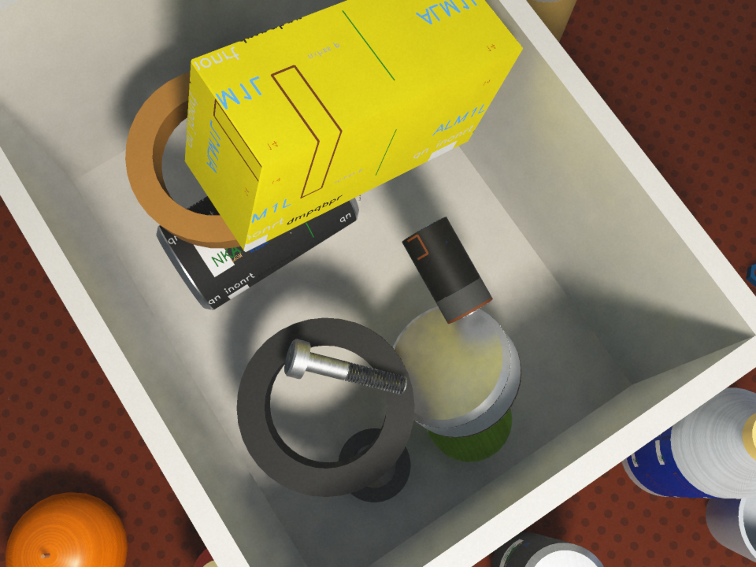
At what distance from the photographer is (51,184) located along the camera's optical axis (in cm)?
55.9

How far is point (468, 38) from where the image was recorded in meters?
0.461

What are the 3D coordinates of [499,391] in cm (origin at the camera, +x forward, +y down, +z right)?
(54.0, 6.8, 7.6)

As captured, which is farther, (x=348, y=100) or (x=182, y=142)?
(x=182, y=142)

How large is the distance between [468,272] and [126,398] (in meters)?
0.222

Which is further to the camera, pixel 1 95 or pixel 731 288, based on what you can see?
pixel 1 95

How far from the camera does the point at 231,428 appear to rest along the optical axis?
0.641 meters

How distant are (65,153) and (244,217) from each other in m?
0.259

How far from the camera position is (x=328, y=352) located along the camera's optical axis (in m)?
0.655

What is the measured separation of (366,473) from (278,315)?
0.174 metres

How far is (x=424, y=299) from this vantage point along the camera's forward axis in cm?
66.5

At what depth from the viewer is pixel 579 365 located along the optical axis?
2.145 feet

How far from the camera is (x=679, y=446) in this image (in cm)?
51.8

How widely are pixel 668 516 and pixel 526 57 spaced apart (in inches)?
13.95

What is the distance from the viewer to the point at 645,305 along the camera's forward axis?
54.3 centimetres

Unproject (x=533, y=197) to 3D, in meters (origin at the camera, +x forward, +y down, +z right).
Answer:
(0.610, -0.061, 0.110)

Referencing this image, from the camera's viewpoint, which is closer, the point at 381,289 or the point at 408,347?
the point at 408,347
